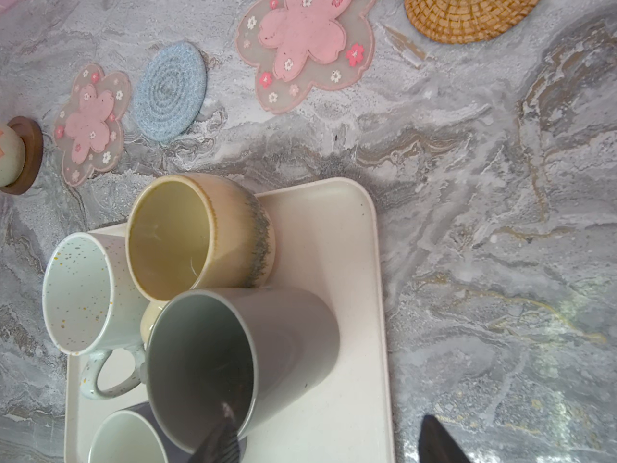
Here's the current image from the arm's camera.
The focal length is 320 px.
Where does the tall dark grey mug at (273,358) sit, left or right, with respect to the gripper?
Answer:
left
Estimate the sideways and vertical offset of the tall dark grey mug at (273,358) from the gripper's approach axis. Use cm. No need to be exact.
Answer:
3 left, 4 down
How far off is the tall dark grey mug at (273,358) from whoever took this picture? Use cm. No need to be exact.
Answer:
17
